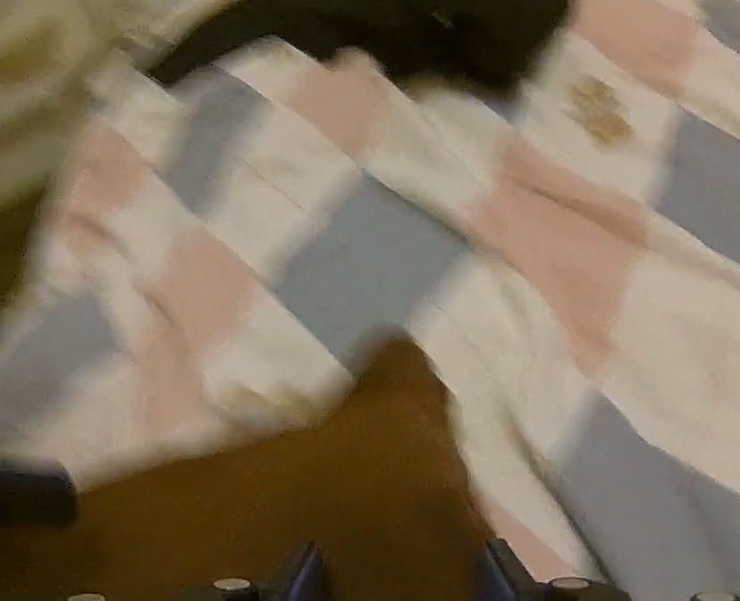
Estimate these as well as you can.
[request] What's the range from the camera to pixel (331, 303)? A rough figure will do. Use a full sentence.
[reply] The distance between the lens and pixel (331, 303) is 41 centimeters.
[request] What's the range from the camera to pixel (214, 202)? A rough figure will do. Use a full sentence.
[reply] The distance between the lens and pixel (214, 202) is 54 centimeters.
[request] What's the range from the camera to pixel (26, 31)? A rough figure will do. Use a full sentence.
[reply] The distance between the lens and pixel (26, 31) is 114 centimeters.
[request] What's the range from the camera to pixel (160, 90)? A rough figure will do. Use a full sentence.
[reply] The distance between the lens and pixel (160, 90) is 70 centimeters.
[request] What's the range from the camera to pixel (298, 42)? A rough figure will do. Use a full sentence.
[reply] The distance between the lens and pixel (298, 42) is 66 centimeters.
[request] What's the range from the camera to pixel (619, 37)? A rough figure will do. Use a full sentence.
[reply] The distance between the lens and pixel (619, 37) is 53 centimeters.
